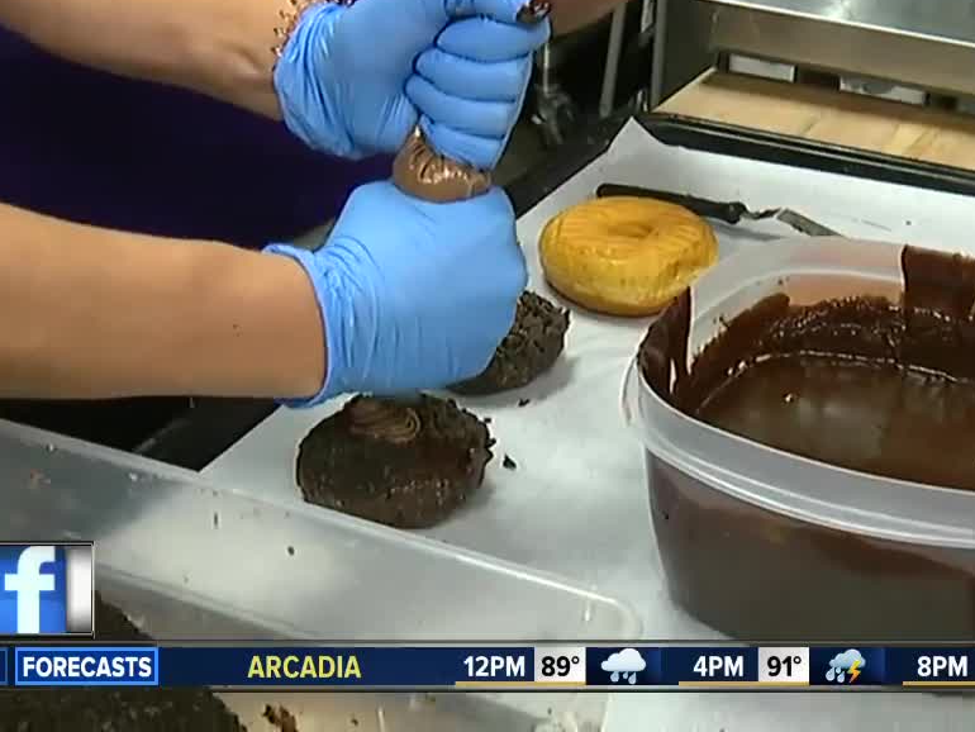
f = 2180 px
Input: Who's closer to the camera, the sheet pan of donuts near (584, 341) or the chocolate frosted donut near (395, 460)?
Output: chocolate frosted donut
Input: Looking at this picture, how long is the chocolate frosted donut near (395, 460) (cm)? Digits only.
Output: 9.2
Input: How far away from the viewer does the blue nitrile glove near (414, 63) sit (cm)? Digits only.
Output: 97.5
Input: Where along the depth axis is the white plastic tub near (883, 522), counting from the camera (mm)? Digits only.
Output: 907
